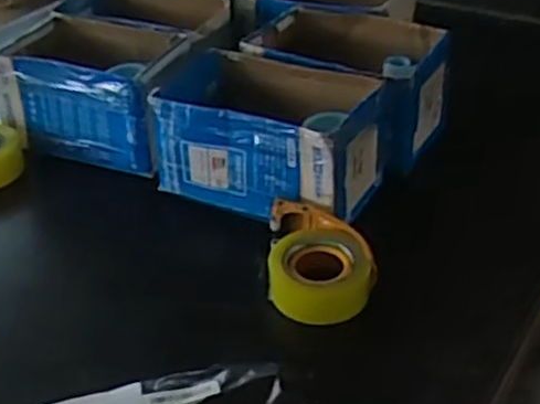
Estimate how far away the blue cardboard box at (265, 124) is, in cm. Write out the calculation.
Edge pixels: (150, 111), (383, 157)
True size ≈ 32.5 cm
Size in pixels = √((383 - 150)² + (157 - 111)²) = 237 px
Focal length ≈ 760 px
Depth = focal length · true size / size in pixels = 760 · 32.5 / 237 = 104.2 cm
